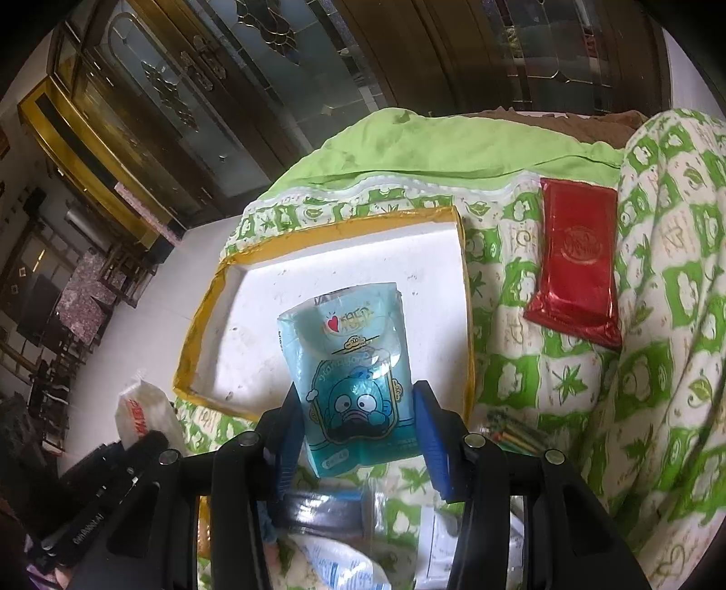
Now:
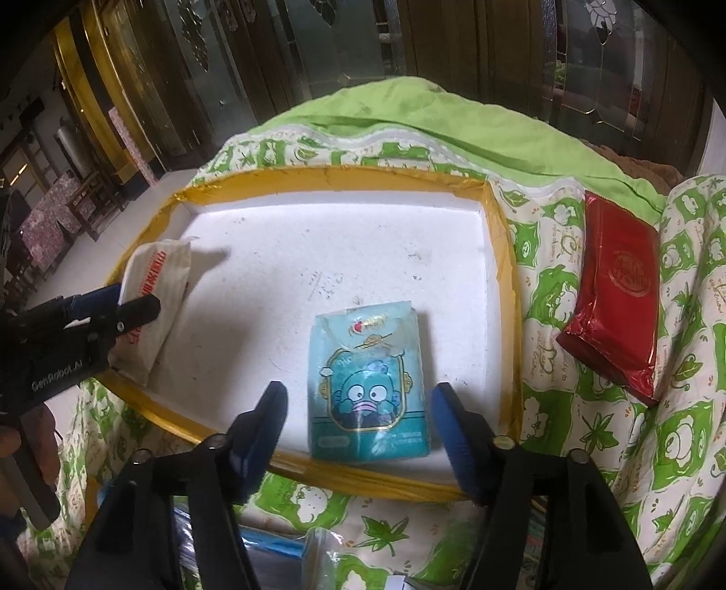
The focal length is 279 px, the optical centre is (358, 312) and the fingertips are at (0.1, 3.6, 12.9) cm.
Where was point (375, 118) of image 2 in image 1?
[358, 170]
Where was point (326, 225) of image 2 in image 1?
[347, 266]
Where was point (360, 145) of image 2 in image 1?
[353, 194]
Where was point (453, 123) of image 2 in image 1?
[422, 150]
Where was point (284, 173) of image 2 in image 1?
[306, 232]
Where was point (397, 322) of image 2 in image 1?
[383, 324]
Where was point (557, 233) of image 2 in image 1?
[512, 231]
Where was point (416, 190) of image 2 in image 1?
[405, 225]
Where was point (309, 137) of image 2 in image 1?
[311, 197]
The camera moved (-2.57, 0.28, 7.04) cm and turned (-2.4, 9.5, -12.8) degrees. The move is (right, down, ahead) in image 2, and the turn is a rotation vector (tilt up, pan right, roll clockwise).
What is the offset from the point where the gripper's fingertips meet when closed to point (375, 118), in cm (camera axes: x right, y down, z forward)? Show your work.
In image 1: (358, 170)
Lens distortion: too large to triangulate
Estimated depth ≈ 21.4 cm
Right of the camera ≈ 1.5 cm
Down from the camera ≈ -18.1 cm
Offset = (right, down, depth) - fingertips = (1.5, -18.1, 21.4) - (0.1, 3.6, 12.9) = (1.4, -21.7, 8.5) cm
Between the fingers? no
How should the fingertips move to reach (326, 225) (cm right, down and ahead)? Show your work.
In image 1: (347, 266)
Lens distortion: too large to triangulate
Estimated depth ≈ 20.5 cm
Right of the camera ≈ -2.5 cm
Down from the camera ≈ -6.7 cm
Offset = (right, down, depth) - fingertips = (-2.5, -6.7, 20.5) - (0.1, 3.6, 12.9) = (-2.6, -10.3, 7.6) cm
Between the fingers? no
